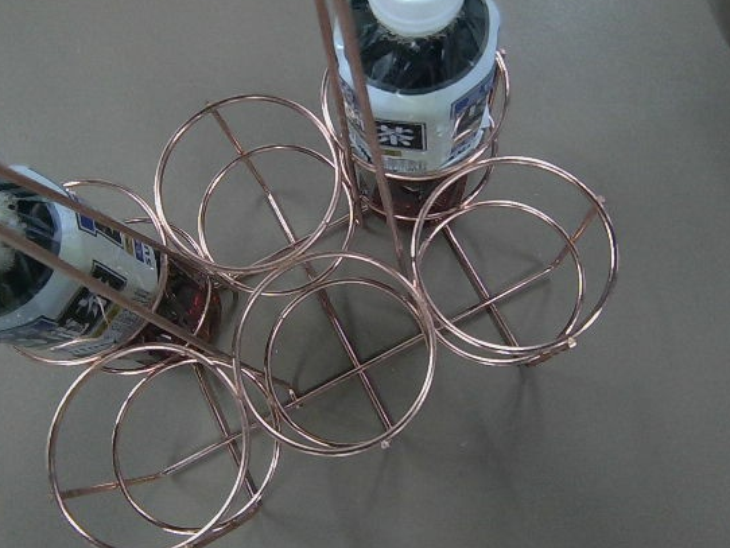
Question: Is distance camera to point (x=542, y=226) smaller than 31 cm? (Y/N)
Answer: N

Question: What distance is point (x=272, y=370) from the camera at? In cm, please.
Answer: 38.6 cm

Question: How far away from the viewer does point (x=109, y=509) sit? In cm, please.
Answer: 37.4 cm

